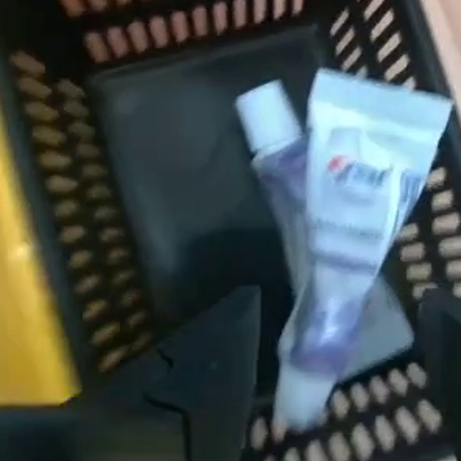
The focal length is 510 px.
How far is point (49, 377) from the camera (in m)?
0.114
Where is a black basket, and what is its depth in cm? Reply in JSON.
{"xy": [136, 27], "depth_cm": 15.7}
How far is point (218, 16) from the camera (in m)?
0.165
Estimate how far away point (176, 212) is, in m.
0.175
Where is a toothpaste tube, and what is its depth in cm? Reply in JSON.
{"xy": [377, 122], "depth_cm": 13.3}
